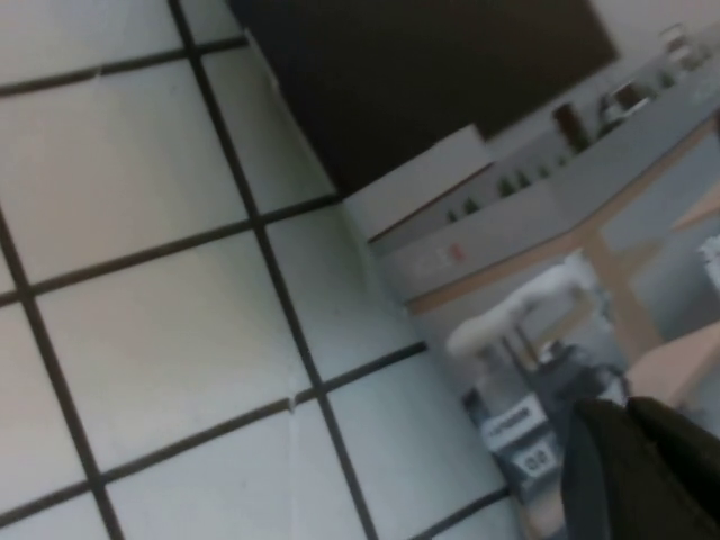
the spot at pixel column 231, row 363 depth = 16.3 cm
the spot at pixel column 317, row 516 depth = 16.6 cm
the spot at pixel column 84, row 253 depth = 15.5 cm
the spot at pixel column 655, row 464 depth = 8.8 cm
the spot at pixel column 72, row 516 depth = 14.9 cm
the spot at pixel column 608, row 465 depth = 9.0 cm
